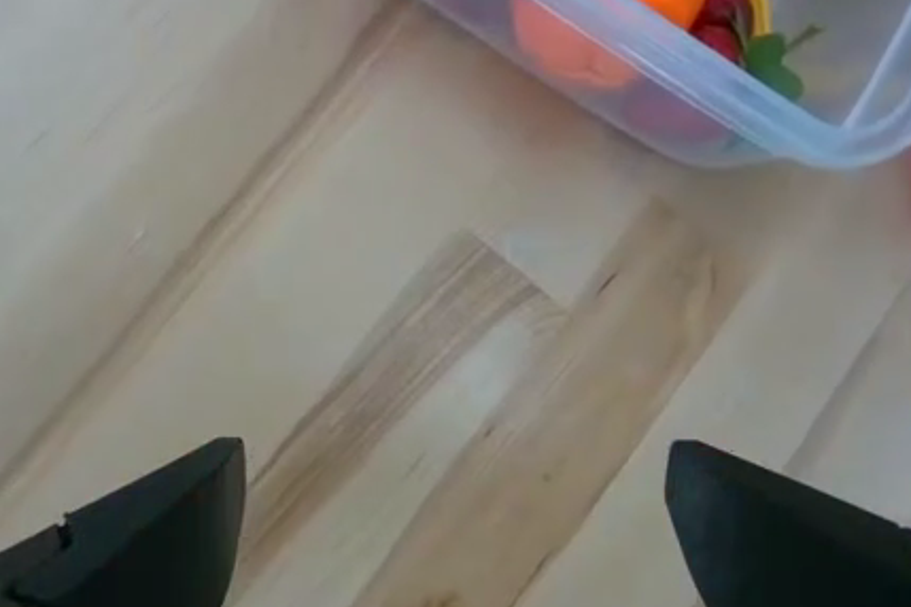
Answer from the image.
Relative to my fingertips, how far to the side is the box seen at (901, 88) in cm? -> right by 11 centimetres
Project the fingertip-to-box seen at (901, 88) vector onto the approach axis: how long is it in cm? -> about 8 centimetres
